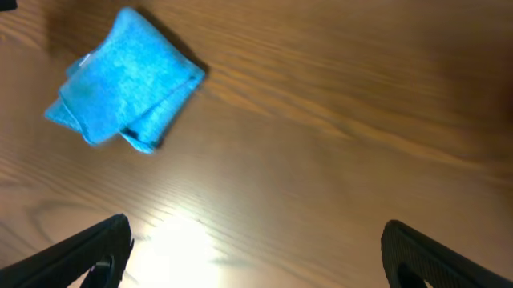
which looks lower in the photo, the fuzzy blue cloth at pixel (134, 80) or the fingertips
In the photo, the fingertips appear lower than the fuzzy blue cloth at pixel (134, 80).
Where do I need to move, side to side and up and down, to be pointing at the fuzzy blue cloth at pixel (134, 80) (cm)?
It needs 14.3 centimetres left and 1.2 centimetres up.
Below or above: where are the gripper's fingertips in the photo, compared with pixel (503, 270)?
The gripper's fingertips appear above pixel (503, 270) in the photo.
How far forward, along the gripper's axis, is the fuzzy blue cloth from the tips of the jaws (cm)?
Close to 23.6 centimetres.
